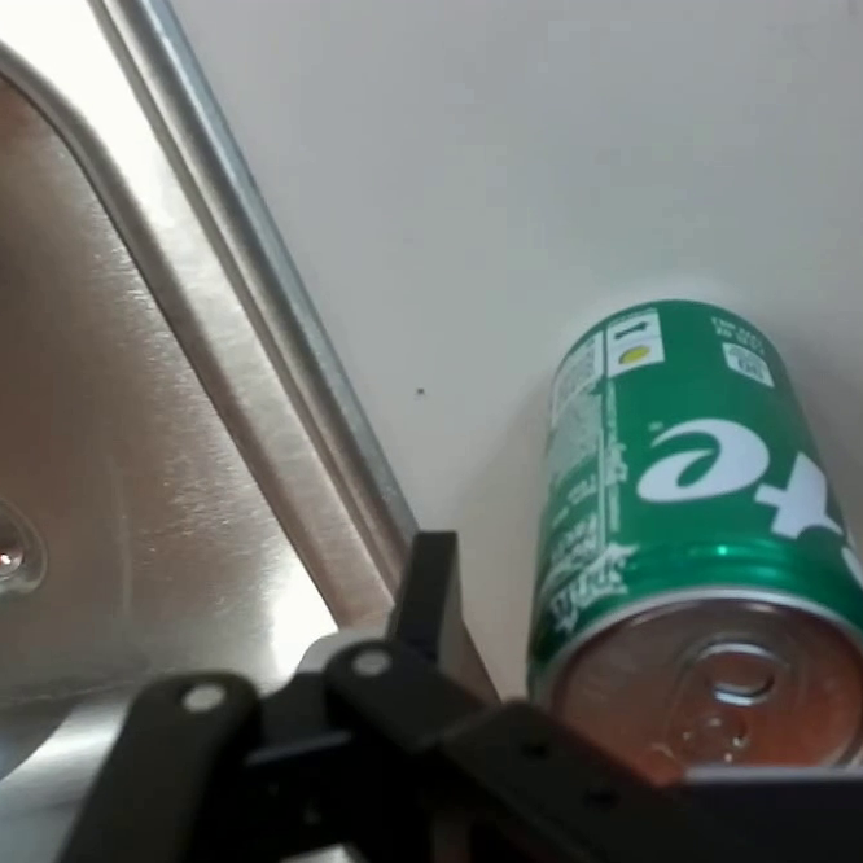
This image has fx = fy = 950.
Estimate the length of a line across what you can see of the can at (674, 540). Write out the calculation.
True span ~ 5.0 cm
Opposite edges: (538, 554), (843, 523)
Apparent span = sqrt((843 - 538)**2 + (554 - 523)**2) = 307 px
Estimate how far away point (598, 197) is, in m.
0.205
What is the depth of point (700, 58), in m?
0.189
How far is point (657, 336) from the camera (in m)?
0.199
